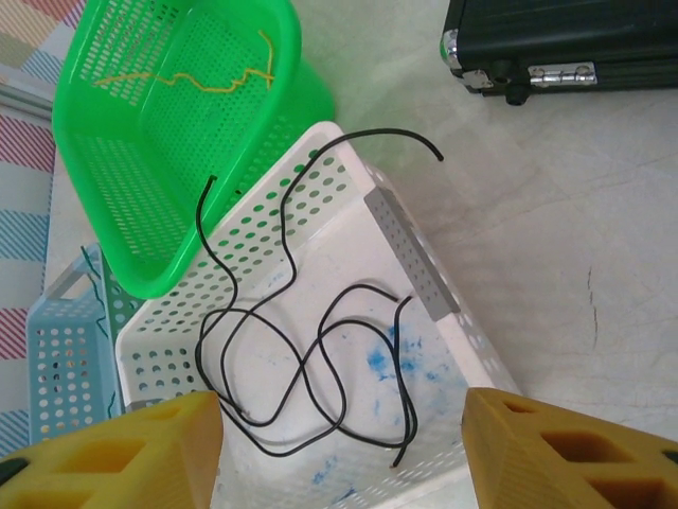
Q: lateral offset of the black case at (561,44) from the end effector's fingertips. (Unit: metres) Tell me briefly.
0.109 metres to the right or so.
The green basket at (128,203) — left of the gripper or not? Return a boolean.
true
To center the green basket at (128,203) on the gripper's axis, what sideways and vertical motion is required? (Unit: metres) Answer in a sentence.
Move 0.219 metres to the left and 0.070 metres down.
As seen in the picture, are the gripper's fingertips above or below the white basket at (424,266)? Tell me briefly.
The gripper's fingertips appear below the white basket at (424,266) in the picture.
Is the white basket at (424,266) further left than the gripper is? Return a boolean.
false
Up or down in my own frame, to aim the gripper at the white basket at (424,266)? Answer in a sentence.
Move down.
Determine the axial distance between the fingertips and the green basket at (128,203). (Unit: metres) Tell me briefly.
0.346 metres or so.
